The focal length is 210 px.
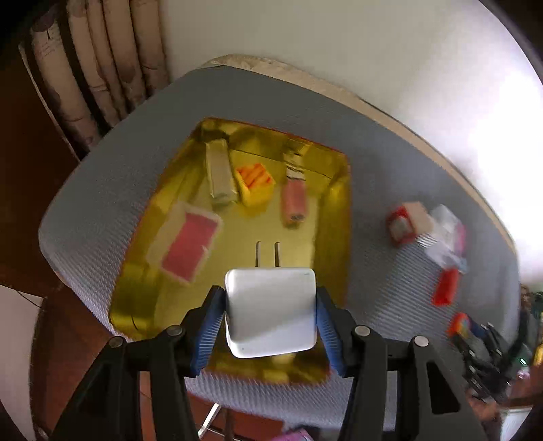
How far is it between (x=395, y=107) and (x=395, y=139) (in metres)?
0.091

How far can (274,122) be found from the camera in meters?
0.309

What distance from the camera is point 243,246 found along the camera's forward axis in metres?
0.212

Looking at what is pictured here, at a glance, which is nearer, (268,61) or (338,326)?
(338,326)

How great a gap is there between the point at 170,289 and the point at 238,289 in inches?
4.38

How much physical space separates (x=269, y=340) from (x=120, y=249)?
0.195m

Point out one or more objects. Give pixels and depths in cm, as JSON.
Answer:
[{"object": "yellow carton", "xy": [254, 183], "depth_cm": 21.1}, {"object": "white charger plug", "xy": [269, 312], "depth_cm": 10.6}, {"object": "gold-lined toffee box", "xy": [339, 210], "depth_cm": 20.9}, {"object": "pink card box", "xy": [186, 244], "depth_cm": 19.8}]

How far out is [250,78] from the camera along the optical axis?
35.4 cm

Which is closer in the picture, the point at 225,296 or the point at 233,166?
the point at 225,296

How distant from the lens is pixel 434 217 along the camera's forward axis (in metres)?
0.257

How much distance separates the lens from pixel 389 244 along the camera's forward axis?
0.868 ft

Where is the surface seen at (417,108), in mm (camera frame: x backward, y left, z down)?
(-328, -351, -290)

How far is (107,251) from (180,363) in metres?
0.204

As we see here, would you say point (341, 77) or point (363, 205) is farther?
point (341, 77)

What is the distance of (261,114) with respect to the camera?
311 millimetres

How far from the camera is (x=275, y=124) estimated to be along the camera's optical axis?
0.308m

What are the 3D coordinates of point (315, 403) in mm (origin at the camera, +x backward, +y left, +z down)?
(-170, -53, 193)

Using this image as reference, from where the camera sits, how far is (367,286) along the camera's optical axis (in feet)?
0.776
